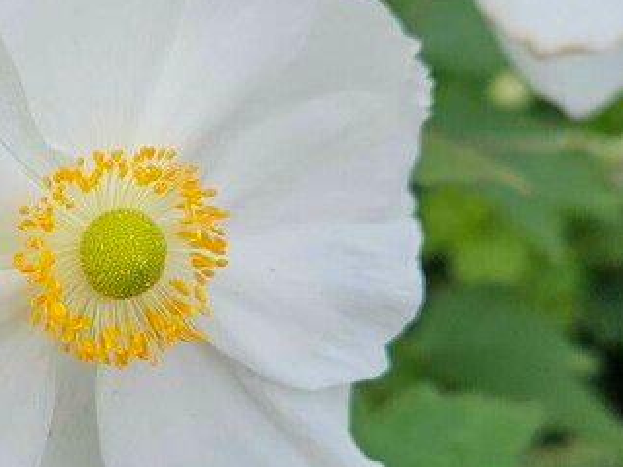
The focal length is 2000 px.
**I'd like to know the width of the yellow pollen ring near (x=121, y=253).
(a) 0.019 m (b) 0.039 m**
a

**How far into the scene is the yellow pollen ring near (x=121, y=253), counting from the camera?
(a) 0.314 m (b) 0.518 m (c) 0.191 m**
c

